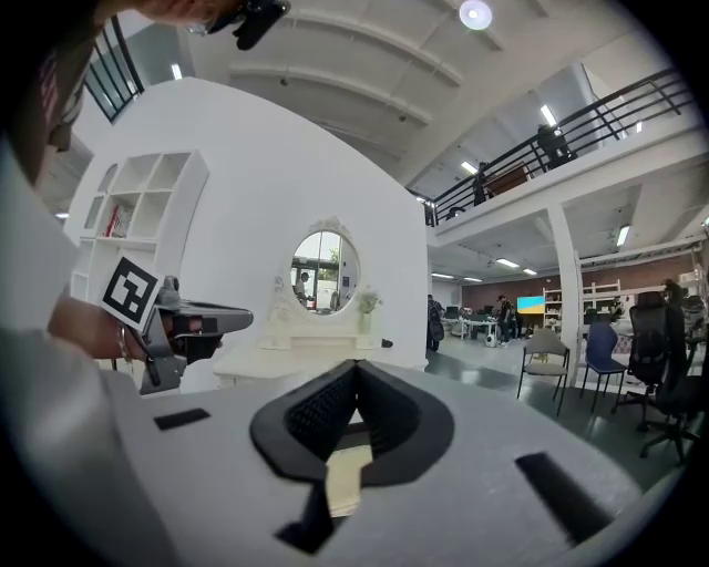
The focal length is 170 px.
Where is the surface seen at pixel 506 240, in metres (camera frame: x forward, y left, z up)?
(3.203, -3.658, 0.930)

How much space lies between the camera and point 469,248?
4.03 meters

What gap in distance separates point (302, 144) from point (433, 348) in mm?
4562

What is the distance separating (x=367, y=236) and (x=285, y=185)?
71.3 centimetres

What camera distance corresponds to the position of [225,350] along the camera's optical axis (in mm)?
820

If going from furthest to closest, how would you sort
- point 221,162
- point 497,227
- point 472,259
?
point 472,259 > point 497,227 > point 221,162

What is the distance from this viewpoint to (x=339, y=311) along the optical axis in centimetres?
107.7

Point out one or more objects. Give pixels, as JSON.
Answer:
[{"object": "mirror", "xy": [325, 269]}]

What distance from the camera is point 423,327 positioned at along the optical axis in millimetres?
1348

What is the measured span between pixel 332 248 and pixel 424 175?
16.820ft

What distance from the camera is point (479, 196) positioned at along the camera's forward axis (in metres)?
2.77

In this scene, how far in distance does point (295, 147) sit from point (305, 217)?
0.67 metres

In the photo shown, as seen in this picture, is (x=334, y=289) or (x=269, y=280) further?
(x=334, y=289)

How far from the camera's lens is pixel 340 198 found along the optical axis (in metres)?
1.19

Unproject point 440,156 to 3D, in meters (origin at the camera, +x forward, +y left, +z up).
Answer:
(3.626, -2.251, 3.309)

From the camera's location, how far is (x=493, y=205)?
2.27 metres

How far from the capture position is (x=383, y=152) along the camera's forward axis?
15.975 ft

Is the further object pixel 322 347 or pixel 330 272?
pixel 330 272
